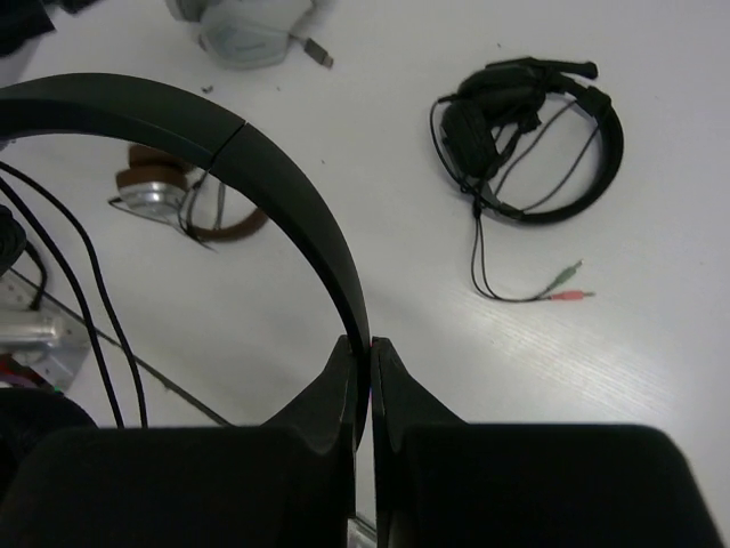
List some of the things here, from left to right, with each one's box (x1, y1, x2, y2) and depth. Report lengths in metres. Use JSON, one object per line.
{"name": "black headset", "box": [0, 74, 371, 440], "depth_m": 0.094}
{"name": "brown headphones", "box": [110, 144, 268, 242], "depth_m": 0.538}
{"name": "white device with cable", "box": [165, 0, 332, 68], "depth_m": 0.524}

